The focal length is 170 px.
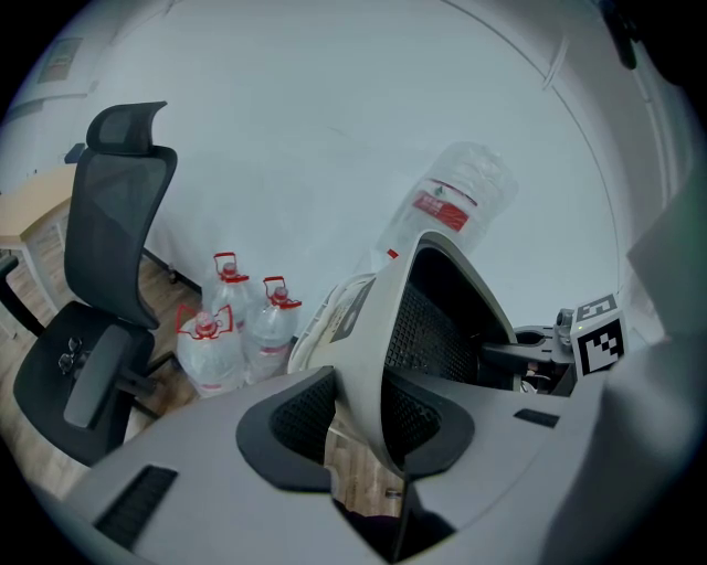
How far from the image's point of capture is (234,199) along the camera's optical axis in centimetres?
63.6

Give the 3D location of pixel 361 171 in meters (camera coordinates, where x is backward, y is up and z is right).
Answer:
(-0.571, 0.432, 0.032)

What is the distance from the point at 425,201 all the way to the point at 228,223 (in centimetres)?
87.7

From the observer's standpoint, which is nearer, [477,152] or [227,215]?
[477,152]

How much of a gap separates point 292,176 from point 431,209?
549 mm

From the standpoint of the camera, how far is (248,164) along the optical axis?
22.20 inches

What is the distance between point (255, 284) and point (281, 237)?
9.81 inches

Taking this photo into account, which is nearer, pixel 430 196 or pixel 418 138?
pixel 430 196

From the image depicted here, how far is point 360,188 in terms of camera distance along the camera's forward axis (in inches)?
23.68

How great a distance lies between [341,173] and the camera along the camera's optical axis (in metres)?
0.579

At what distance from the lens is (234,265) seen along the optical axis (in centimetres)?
67.6

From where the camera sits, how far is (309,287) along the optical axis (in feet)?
2.717

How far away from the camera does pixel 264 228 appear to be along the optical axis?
701 millimetres

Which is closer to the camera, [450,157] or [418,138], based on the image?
[450,157]

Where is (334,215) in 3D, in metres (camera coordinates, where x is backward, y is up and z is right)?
(-0.660, 0.282, -0.080)

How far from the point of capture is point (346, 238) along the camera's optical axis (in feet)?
2.304

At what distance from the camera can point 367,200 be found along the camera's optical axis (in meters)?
0.622

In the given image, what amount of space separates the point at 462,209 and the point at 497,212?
0.507 ft

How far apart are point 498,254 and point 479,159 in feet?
1.847

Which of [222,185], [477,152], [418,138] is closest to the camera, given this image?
[477,152]

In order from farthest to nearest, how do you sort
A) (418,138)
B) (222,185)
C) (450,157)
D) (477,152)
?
(222,185), (418,138), (450,157), (477,152)

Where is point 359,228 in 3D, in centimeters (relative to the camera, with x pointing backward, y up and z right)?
(-67.8, 22.9, 2.5)

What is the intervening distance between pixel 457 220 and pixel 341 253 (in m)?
0.478
